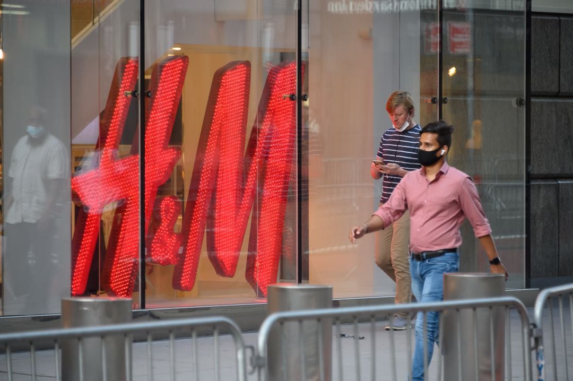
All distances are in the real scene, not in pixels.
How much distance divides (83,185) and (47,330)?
9.71m

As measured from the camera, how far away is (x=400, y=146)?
17.8 metres

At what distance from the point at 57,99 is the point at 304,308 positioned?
22.8 feet

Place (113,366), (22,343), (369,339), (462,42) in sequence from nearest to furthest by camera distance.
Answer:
1. (22,343)
2. (113,366)
3. (369,339)
4. (462,42)

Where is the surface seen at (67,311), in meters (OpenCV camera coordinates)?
(-1.17, 0.64, 10.20)

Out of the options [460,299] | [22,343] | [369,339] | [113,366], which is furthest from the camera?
[369,339]

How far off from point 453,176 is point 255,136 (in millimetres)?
6820

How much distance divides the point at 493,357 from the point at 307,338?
1.04 metres

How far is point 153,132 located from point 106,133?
605 millimetres

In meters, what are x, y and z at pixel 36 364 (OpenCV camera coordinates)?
(-1.96, 1.37, 15.05)

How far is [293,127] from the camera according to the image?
1958cm

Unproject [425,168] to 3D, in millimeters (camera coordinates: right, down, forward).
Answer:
(936, -148, 12922)

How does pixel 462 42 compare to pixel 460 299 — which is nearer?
pixel 460 299

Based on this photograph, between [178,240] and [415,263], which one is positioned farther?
[178,240]

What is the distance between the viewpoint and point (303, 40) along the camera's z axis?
1964 centimetres

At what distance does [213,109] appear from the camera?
18859 mm

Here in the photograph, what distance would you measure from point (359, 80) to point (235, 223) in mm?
2436

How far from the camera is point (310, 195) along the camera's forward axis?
19.9 meters

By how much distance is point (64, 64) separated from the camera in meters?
17.3

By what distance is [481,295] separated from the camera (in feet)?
37.8

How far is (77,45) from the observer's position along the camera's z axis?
17453mm

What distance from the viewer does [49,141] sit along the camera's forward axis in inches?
677

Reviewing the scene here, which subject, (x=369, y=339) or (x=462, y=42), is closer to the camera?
(x=369, y=339)
